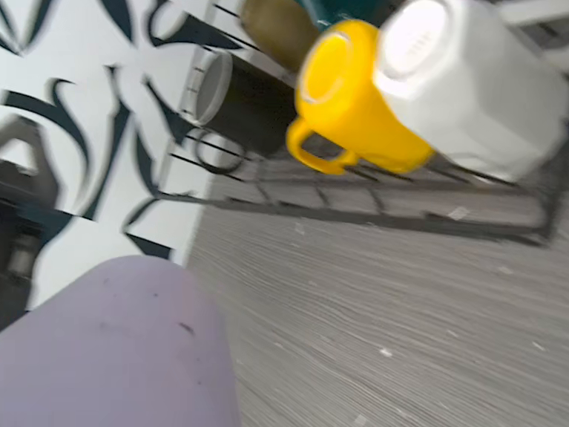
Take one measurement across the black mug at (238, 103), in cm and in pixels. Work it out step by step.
Actual span: about 7.2 cm
Opposite edges: (222, 136), (257, 68)
Apparent span = sqrt((257 - 222)^2 + (136 - 68)^2) = 76 px
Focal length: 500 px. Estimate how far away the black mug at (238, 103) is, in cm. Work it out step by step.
Depth = focal length * actual span / apparent span = 500 * 7.2 / 76 = 47.4 cm
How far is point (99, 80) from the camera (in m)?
0.681
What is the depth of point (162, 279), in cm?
14.9
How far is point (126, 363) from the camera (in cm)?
9.6
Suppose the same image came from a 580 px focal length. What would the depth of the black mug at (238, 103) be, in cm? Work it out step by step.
Depth = focal length * actual span / apparent span = 580 * 7.2 / 76 = 54.9 cm
